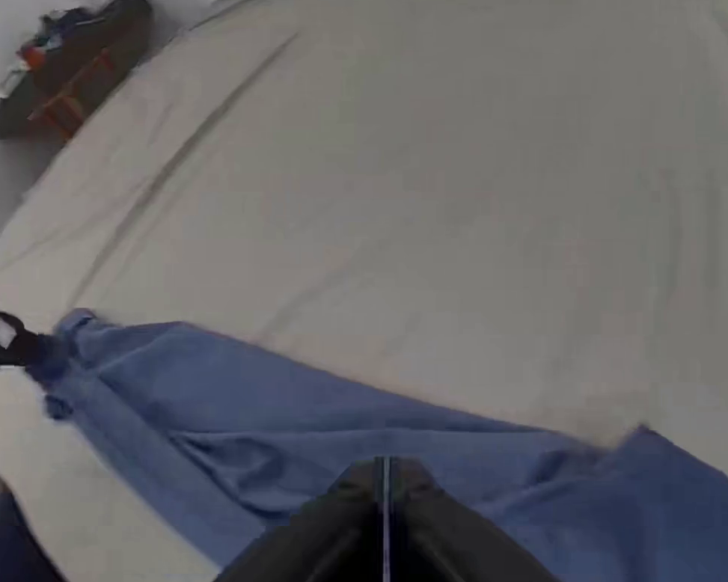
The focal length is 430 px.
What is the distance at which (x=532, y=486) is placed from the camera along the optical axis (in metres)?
0.201

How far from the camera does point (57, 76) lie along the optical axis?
1.129 metres

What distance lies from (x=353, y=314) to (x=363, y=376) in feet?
0.164

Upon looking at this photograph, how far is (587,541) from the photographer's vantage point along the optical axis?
0.598ft

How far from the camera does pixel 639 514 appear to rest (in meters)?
0.176

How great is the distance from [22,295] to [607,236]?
0.808m

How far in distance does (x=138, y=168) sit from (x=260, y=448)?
1.787ft

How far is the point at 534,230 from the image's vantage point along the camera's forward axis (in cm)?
29.0

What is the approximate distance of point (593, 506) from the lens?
0.189m

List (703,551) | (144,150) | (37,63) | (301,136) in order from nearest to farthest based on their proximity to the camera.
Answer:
(703,551), (301,136), (144,150), (37,63)

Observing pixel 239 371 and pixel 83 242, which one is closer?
pixel 239 371

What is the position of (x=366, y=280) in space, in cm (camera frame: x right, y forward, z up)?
(0.2, 32.0, 0.8)

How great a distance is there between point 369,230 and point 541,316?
0.157 metres

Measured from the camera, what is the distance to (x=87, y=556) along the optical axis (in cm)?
27.0

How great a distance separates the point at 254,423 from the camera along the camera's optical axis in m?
0.282

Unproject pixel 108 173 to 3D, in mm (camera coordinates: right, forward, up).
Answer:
(-470, 674, 213)

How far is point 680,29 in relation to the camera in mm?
358

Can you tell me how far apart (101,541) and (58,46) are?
160.7 centimetres

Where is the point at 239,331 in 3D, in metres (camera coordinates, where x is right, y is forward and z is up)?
(-0.103, 0.340, -0.033)

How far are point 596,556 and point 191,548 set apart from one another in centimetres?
25.6

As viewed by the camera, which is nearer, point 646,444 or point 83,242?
point 646,444

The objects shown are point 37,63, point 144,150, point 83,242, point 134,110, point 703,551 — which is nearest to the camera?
point 703,551

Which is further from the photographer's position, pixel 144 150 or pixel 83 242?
pixel 144 150
